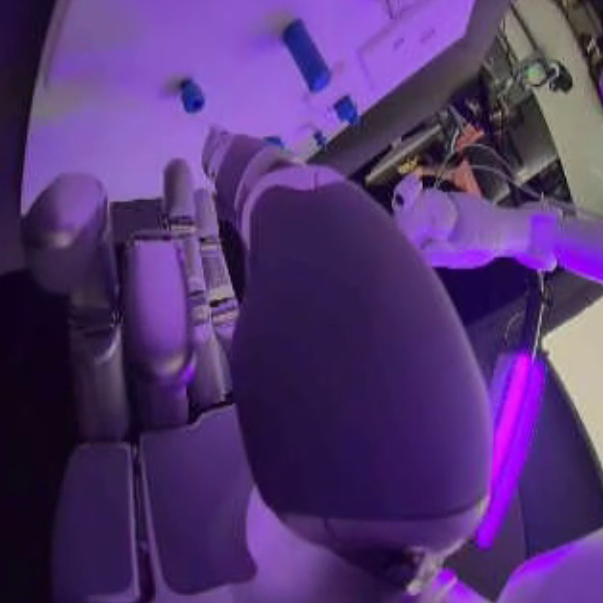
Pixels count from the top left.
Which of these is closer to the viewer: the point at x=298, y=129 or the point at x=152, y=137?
point at x=152, y=137
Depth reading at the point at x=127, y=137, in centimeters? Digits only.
12.9
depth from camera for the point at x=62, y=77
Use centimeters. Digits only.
6.5
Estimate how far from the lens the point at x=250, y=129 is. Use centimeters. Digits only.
22.2
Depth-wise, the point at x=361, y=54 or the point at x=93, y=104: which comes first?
point at x=93, y=104
